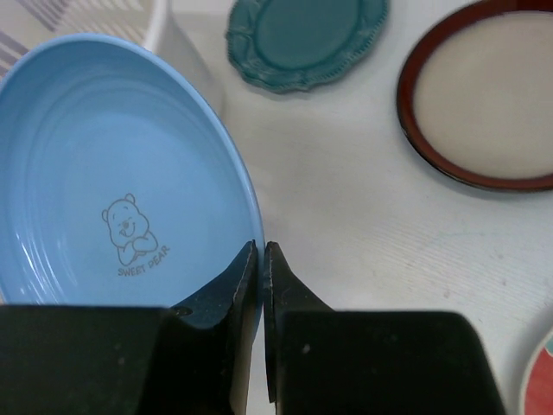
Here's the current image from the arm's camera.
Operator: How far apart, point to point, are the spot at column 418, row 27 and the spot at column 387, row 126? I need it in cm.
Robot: 12.3
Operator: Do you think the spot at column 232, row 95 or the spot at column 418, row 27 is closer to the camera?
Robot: spot at column 418, row 27
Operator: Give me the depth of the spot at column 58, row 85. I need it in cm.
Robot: 17.7
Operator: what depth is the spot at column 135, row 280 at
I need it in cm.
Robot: 19.1
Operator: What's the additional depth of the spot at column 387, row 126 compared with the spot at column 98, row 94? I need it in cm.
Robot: 18.1
